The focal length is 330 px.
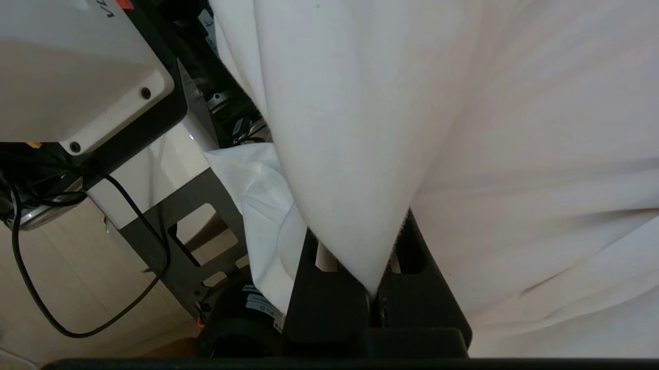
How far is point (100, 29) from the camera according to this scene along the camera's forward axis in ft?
0.88

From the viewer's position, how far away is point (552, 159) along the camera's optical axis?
181 millimetres

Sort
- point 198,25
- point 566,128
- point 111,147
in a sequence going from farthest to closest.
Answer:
point 198,25, point 111,147, point 566,128

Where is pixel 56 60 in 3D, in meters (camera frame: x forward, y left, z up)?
(0.222, 0.185, 0.085)

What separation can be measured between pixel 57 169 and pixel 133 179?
9.0 cm

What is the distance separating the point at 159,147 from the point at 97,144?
71mm

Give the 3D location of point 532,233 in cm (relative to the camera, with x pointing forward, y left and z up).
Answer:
(18.7, -11.4, -2.6)

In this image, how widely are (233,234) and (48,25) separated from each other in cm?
22.7

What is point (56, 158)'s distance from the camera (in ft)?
1.15

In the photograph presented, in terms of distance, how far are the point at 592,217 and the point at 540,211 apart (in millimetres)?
29

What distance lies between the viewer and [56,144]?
0.34 m

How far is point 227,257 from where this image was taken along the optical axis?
1.207 ft

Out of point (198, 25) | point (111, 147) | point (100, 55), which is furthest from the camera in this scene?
point (198, 25)

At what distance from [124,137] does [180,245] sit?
0.13 meters

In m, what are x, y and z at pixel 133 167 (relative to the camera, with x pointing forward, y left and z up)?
(0.341, 0.204, 0.020)

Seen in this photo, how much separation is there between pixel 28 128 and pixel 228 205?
0.579ft

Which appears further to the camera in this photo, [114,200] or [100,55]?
[114,200]

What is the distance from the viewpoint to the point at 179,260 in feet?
1.20

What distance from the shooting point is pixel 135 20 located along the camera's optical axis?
337mm

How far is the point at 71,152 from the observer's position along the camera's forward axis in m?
0.34

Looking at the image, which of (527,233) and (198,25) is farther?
(198,25)

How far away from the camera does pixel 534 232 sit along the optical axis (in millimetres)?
187

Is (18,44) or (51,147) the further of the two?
(51,147)
